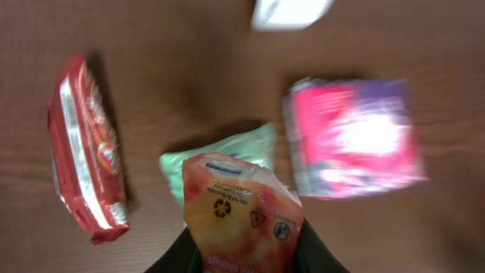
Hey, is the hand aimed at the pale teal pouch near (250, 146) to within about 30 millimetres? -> no
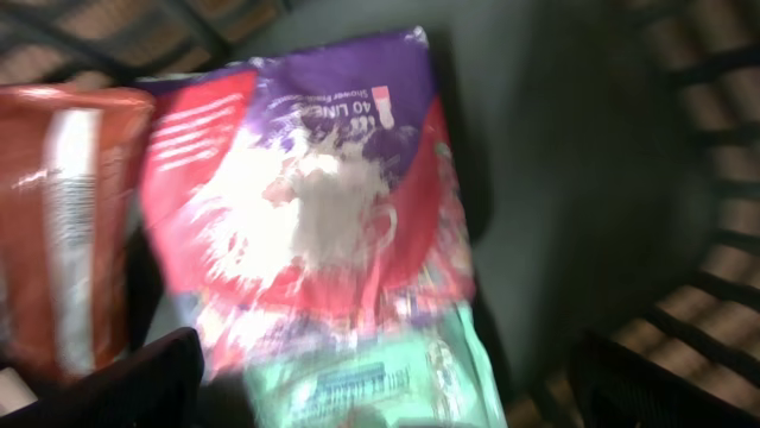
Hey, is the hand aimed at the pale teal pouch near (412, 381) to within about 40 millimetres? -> no
